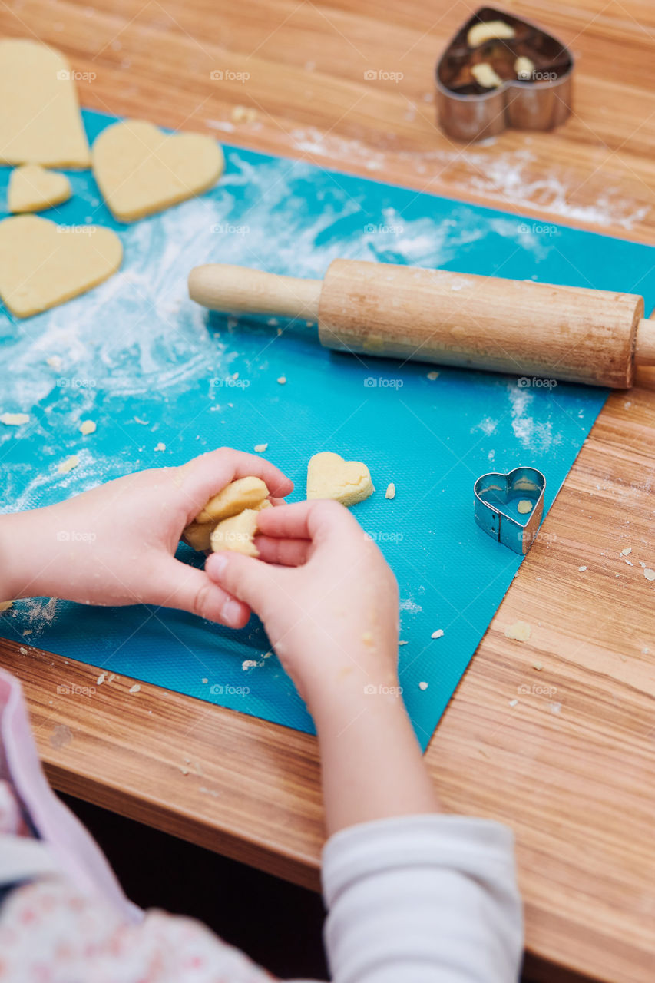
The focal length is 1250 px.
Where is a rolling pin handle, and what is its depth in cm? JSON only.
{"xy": [254, 291], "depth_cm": 65.1}
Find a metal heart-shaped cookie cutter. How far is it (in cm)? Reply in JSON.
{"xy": [507, 494], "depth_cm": 59.3}
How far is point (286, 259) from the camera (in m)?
0.702
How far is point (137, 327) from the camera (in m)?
0.684
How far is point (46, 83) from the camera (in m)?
0.798
